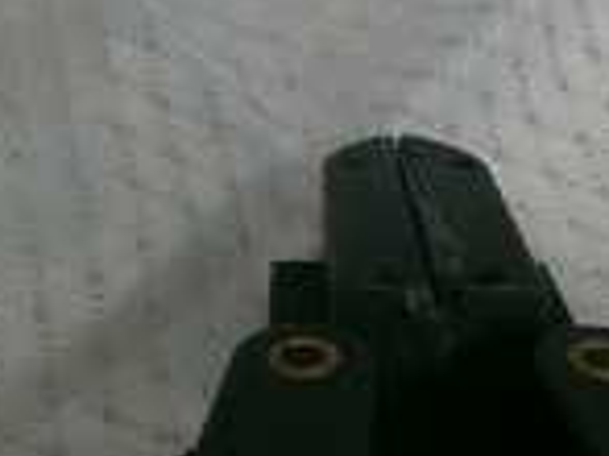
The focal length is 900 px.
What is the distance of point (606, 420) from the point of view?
6.4 centimetres

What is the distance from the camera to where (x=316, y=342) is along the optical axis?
0.074 meters

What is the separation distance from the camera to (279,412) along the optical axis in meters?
0.066

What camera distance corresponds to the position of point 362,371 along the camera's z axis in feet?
0.231

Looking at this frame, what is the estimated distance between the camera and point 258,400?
0.068 m

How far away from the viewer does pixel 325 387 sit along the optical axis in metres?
0.069
